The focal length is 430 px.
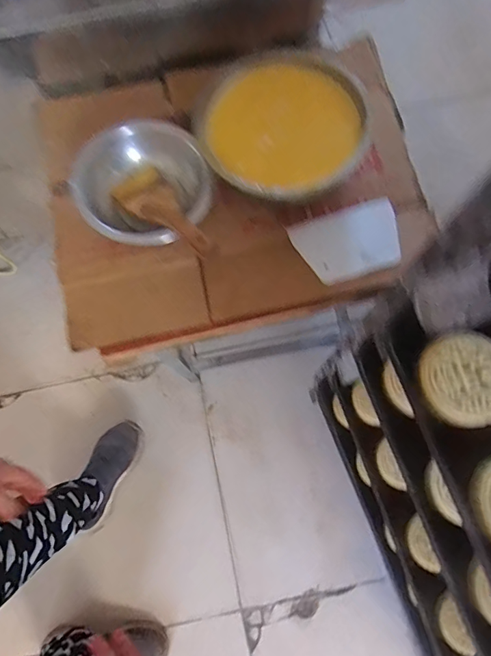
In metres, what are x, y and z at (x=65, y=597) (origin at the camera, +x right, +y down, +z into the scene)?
(-0.421, 0.629, 1.004)

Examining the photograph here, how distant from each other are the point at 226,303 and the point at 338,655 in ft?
2.837

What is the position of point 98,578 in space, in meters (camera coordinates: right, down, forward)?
(-0.346, 0.587, 1.009)

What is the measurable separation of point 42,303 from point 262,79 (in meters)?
0.826

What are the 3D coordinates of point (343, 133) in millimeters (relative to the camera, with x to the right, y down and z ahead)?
(131, -259, 573)

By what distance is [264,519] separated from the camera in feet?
3.363

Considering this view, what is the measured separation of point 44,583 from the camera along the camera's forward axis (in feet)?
3.354

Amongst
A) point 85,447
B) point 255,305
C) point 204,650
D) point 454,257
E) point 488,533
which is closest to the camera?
point 454,257

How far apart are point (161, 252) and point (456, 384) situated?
0.421m

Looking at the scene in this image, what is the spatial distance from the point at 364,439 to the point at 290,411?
442 millimetres

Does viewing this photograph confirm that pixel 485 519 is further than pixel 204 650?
No

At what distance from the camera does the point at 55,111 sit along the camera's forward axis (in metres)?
0.697

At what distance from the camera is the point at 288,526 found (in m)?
1.008

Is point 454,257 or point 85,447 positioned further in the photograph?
point 85,447

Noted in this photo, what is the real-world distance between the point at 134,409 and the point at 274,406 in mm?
363

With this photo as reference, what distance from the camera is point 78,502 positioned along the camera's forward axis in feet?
2.882

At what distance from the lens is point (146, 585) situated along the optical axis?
3.303 ft

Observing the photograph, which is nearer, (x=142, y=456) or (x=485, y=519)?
(x=485, y=519)

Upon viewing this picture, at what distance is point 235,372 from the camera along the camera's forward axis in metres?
1.075

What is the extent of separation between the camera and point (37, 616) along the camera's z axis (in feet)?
3.265

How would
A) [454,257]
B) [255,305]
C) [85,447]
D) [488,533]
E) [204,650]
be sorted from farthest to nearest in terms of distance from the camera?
1. [85,447]
2. [204,650]
3. [255,305]
4. [488,533]
5. [454,257]

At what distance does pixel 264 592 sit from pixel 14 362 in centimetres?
84.1

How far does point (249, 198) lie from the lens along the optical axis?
60.0 cm
